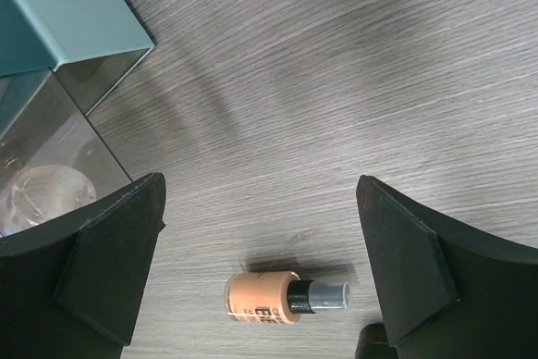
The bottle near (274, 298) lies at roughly 25.8 centimeters from the camera.
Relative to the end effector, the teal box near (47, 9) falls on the left.
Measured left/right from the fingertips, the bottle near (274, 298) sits 0.9 centimeters right.
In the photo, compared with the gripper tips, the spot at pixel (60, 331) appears lower.
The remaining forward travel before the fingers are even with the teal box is 10.1 centimeters.
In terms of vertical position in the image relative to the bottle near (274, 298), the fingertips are further up.
